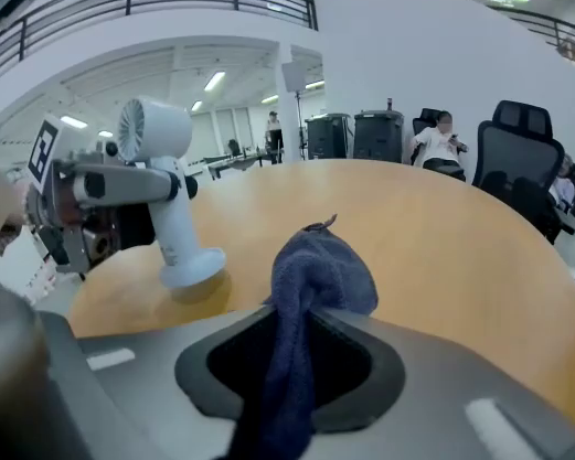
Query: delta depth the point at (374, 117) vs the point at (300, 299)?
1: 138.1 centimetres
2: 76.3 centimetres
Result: 1: 138.1 centimetres
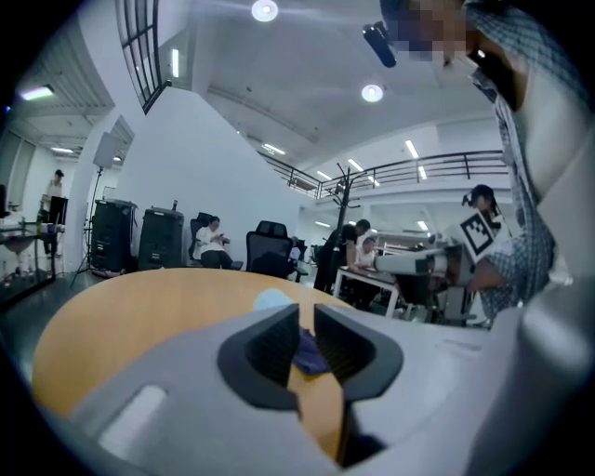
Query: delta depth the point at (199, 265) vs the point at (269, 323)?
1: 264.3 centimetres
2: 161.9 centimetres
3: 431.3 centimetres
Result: 2: 161.9 centimetres
